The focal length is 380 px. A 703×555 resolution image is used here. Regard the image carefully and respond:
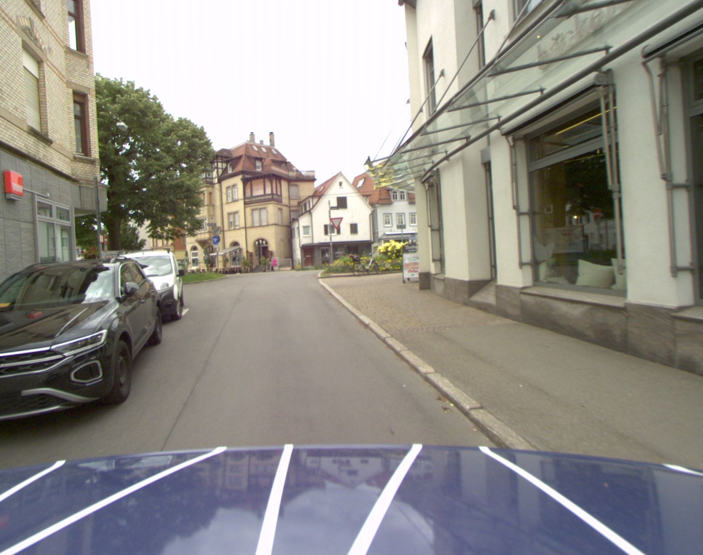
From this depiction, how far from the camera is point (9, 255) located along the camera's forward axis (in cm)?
691

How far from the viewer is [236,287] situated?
17351 millimetres

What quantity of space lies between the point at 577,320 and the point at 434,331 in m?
2.09

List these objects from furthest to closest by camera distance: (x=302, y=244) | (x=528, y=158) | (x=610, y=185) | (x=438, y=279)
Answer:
(x=302, y=244)
(x=438, y=279)
(x=528, y=158)
(x=610, y=185)

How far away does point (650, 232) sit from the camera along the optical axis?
14.4 ft

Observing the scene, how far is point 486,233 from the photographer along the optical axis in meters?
8.30

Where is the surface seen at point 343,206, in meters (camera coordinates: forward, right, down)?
(40.95, -1.16, -7.70)

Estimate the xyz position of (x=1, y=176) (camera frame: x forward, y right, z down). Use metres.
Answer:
(6.62, -7.16, -2.04)

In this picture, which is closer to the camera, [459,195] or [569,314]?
[569,314]

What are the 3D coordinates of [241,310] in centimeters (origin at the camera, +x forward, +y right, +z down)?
(1021, -309, 92)

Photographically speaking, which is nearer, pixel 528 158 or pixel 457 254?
pixel 528 158

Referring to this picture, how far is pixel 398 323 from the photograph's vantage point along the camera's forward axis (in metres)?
7.86

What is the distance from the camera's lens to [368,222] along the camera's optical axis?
4194 cm

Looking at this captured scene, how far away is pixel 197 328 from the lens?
8.03 m

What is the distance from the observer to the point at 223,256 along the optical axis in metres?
45.2

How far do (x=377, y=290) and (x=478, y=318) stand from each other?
18.6 feet

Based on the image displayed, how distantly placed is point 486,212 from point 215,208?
42.7 metres

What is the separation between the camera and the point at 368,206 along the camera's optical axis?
41.9m

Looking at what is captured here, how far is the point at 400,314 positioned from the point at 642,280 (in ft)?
15.6

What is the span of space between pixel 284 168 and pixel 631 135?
137ft

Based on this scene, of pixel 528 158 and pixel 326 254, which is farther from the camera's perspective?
pixel 326 254

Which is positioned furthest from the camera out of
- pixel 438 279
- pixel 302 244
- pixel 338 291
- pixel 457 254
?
pixel 302 244

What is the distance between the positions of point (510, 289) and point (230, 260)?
42201 millimetres
